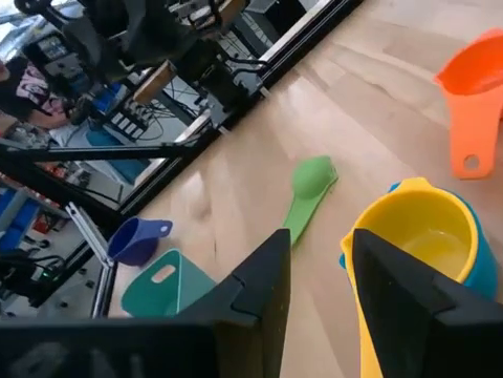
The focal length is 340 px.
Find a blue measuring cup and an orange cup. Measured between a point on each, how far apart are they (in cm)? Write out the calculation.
Blue measuring cup: at (134, 240), depth ~ 50.5 cm
Orange cup: at (488, 78), depth ~ 30.0 cm
Difference across the image ~ 44.6 cm
Depth difference = 50.5 - 30.0 = 20.5 cm
Total distance = sqrt(difference across the image**2 + depth difference**2) = sqrt(44.6**2 + 20.5**2) = 49.1 cm
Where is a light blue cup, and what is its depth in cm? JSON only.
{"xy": [481, 279], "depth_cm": 18.2}
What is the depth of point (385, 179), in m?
0.32
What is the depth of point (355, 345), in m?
0.24
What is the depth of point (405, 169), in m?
0.31
